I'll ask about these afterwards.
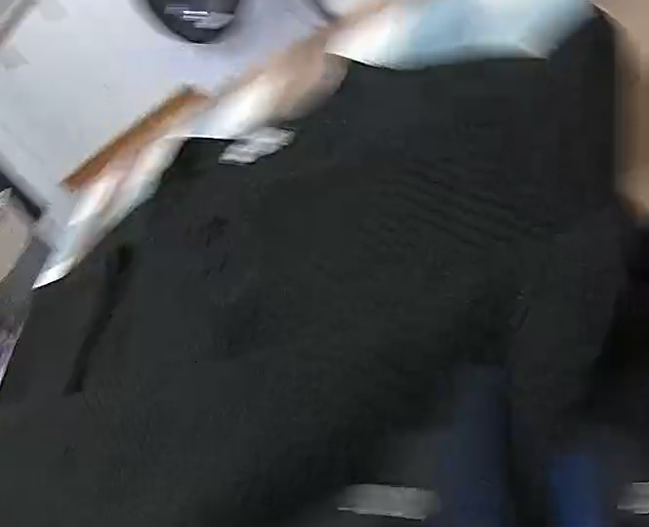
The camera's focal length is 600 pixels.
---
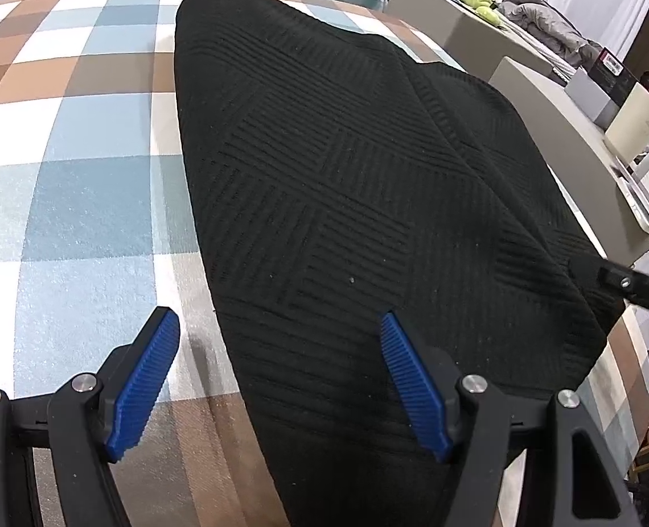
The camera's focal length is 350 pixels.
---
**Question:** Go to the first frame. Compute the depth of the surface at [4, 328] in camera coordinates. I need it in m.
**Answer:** 1.97 m

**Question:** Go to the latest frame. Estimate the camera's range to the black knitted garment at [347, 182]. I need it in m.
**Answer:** 0.19 m

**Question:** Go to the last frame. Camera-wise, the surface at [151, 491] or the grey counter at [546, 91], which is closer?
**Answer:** the surface at [151, 491]

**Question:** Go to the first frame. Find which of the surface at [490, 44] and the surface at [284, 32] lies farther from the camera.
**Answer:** the surface at [284, 32]

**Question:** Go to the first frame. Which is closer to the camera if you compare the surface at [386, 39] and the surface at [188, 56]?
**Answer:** the surface at [386, 39]

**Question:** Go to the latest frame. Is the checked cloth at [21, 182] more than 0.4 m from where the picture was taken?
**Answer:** no

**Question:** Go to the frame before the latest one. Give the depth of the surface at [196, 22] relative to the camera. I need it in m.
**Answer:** 2.86 m

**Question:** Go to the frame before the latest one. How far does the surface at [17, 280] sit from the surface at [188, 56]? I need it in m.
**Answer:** 1.65 m

